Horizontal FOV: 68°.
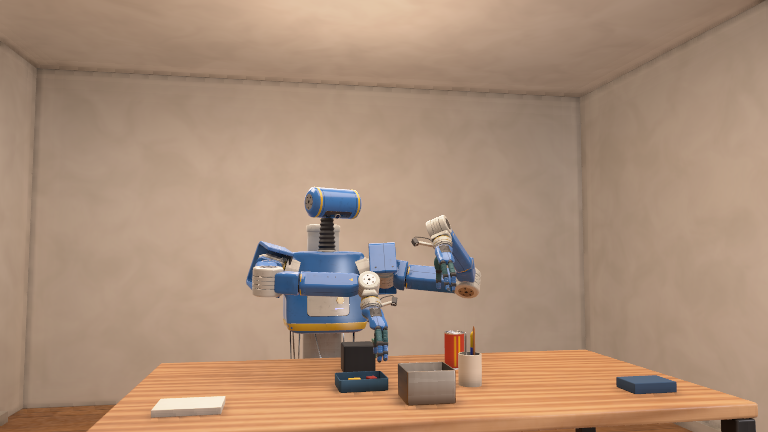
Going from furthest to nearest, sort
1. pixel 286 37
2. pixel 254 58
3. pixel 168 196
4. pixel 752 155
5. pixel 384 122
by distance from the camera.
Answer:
pixel 384 122, pixel 168 196, pixel 254 58, pixel 286 37, pixel 752 155

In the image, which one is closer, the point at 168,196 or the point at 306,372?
the point at 306,372

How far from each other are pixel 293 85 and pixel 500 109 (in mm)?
1849

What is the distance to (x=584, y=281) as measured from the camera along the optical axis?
5.158m

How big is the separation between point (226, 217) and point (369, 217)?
3.870 feet

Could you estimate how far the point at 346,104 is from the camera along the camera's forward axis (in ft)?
16.007

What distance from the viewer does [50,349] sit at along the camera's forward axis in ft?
14.243

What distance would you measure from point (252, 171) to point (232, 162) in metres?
0.176

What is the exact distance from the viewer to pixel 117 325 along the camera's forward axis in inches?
174.69

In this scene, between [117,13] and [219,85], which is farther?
[219,85]

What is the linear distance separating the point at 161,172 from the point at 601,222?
12.127 feet

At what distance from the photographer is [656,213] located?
418.0 cm

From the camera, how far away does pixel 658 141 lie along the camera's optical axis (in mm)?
4168

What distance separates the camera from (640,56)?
4196 mm

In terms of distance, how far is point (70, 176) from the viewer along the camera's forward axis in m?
4.448

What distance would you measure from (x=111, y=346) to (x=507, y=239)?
337.5 cm

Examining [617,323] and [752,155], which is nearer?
[752,155]

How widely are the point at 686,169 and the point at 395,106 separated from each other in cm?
232.7

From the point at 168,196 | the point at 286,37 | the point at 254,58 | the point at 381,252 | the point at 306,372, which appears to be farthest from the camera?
the point at 168,196

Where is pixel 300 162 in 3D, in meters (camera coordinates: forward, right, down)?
(4.776, -0.701, -0.449)

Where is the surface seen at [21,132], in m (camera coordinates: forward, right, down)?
(4.206, -2.680, -0.617)

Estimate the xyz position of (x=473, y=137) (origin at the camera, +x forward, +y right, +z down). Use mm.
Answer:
(5065, 797, -699)

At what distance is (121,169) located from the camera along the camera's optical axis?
451.9cm
